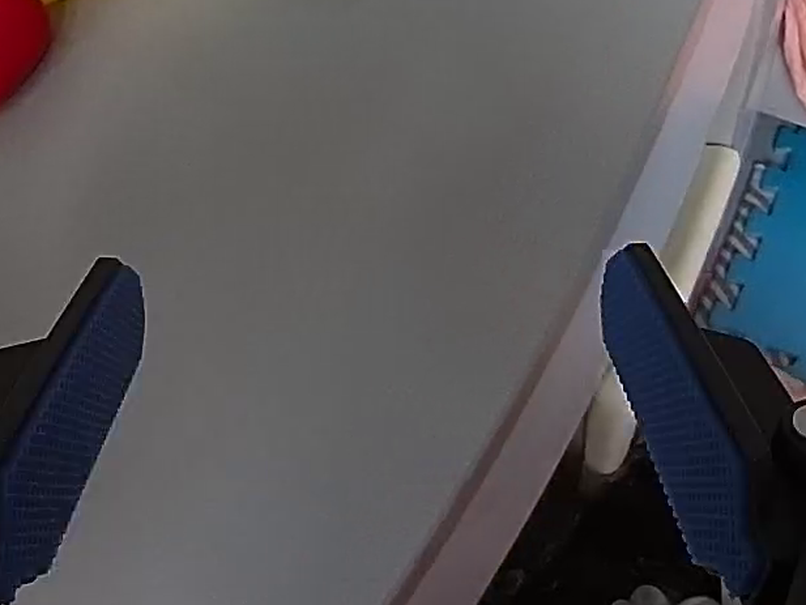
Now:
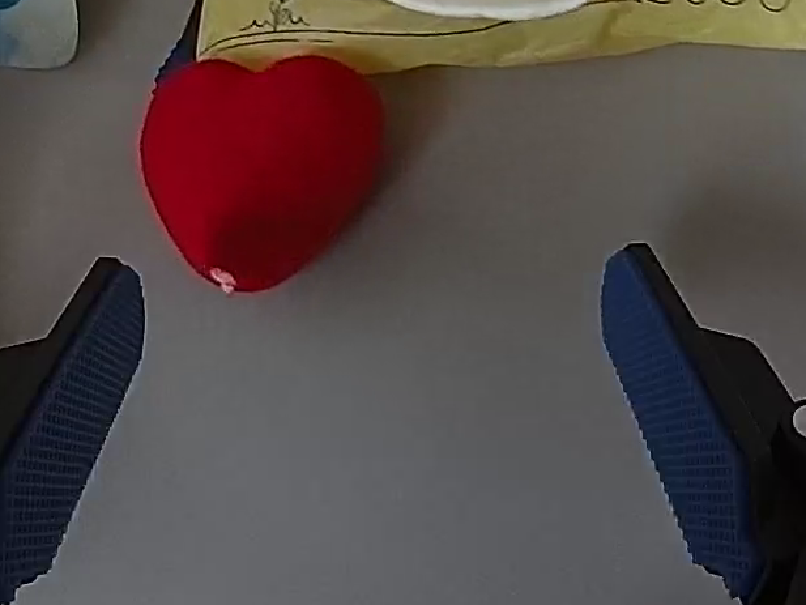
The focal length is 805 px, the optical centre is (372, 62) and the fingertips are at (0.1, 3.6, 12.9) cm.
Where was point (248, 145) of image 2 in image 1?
out of view
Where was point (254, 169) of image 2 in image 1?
out of view
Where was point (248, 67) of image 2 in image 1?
out of view
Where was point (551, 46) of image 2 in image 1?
out of view
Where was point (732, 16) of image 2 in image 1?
out of view
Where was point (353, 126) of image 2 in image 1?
[27, 22]
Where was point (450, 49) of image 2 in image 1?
out of view
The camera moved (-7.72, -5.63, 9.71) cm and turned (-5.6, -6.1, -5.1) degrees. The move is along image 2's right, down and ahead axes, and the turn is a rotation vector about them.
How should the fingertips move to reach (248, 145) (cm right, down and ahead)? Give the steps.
Match in image 1: out of view, so can't triangulate
Depth by eye ≈ 14.2 cm
Right of the camera = (x - centre x) × depth / focal length = (248 - 372) × 14.2 / 805 = -2.2 cm
Down from the camera = (y - centre y) × depth / focal length = (145 - 62) × 14.2 / 805 = 1.5 cm
Offset = (right, down, depth) - fingertips = (-2.2, 1.5, 14.2) - (0.1, 3.6, 12.9) = (-2.3, -2.1, 1.3) cm
Between the fingers? no
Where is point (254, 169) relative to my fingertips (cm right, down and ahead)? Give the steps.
Match in image 1: out of view, so can't triangulate
Depth by eye ≈ 13.9 cm
Right of the camera = (x - centre x) × depth / focal length = (254 - 372) × 13.9 / 805 = -2.0 cm
Down from the camera = (y - centre y) × depth / focal length = (169 - 62) × 13.9 / 805 = 1.8 cm
Offset = (right, down, depth) - fingertips = (-2.0, 1.8, 13.9) - (0.1, 3.6, 12.9) = (-2.1, -1.8, 1.0) cm
Between the fingers? maybe
